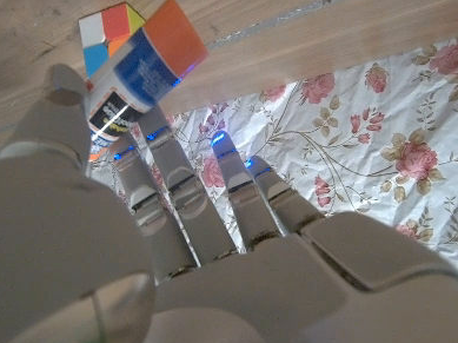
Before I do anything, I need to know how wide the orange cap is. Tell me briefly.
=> Probably around 0.016 metres.
